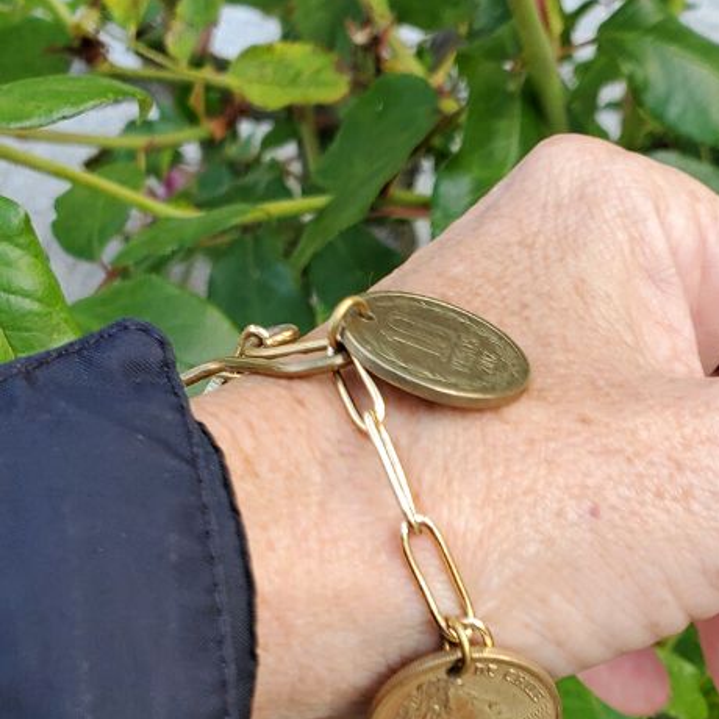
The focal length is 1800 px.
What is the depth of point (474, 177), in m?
0.326
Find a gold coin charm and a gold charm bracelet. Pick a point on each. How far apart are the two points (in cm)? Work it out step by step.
Gold coin charm: pixel (435, 350), depth: about 25.0 cm
Gold charm bracelet: pixel (465, 686), depth: about 24.3 cm
Offset in the image plane: about 4.6 cm
Depth offset = 25.0 - 24.3 = 0.7 cm
Straight-line distance = sqrt(offset in the image plane^2 + depth offset^2) = sqrt(4.6^2 + 0.7^2) = 4.7 cm
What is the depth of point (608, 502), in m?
0.250
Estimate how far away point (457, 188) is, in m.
0.328
